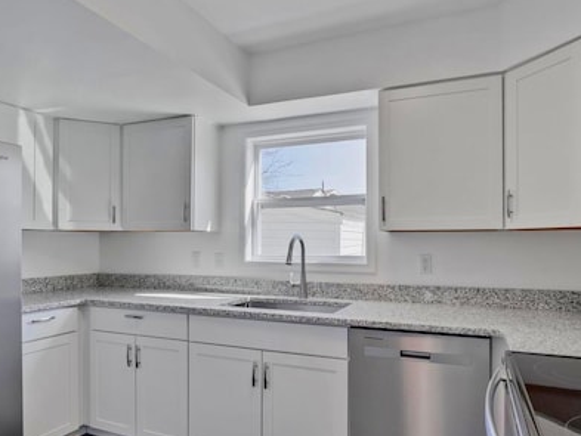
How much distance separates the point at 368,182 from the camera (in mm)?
2626

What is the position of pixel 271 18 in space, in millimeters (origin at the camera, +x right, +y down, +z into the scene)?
(-91, -1017, 2222)

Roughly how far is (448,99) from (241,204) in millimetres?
1520

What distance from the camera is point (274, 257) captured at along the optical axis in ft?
9.54

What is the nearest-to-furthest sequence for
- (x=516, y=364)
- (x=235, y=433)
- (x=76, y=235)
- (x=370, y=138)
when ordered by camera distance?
(x=516, y=364) < (x=235, y=433) < (x=370, y=138) < (x=76, y=235)

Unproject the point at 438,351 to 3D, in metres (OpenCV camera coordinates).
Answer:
(0.62, 0.56, 1.71)

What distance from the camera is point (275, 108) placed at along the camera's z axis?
263 centimetres

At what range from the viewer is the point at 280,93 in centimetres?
253

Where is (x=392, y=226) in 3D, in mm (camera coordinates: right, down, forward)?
(551, 51, 2229)

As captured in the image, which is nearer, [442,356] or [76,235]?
[442,356]

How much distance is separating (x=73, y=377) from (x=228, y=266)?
1.14 m

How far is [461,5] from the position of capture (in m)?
2.08

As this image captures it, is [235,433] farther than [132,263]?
No

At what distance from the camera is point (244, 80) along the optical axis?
2567 mm

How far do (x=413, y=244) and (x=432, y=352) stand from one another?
2.80 feet

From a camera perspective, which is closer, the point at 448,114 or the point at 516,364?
the point at 516,364

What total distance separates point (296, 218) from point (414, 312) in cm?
112

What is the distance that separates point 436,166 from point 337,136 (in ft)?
2.65

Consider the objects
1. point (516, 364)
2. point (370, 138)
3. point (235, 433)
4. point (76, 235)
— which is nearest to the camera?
point (516, 364)

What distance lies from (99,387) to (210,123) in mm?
1821

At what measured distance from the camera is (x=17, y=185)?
81.2 inches

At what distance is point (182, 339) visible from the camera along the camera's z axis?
2.28 metres

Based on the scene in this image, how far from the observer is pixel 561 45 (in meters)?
1.75
